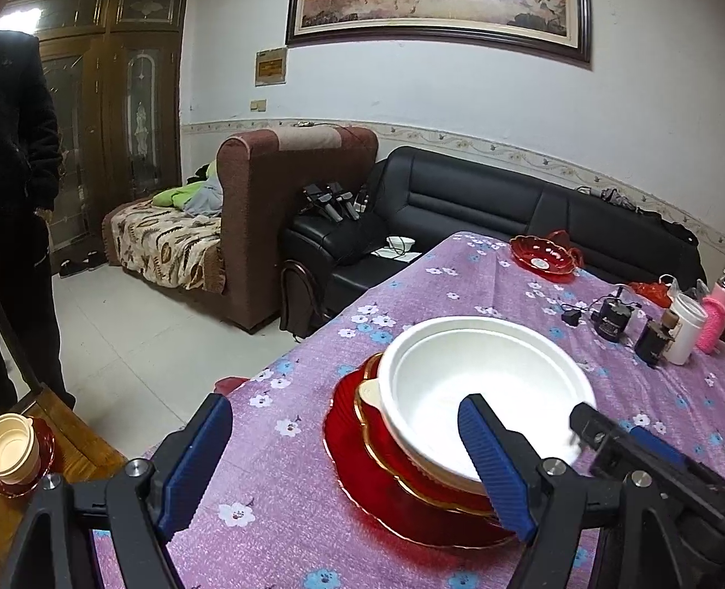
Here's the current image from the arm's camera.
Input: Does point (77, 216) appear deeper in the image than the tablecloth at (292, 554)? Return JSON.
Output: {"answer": true}
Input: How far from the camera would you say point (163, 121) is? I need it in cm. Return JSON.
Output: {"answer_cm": 241.3}
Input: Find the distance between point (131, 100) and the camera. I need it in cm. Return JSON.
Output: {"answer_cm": 203.5}
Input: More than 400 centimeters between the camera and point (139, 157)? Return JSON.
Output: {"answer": false}
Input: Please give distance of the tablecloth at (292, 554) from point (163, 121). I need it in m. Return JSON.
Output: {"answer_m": 3.382}
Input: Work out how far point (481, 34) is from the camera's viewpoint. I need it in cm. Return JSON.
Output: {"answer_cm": 130.2}
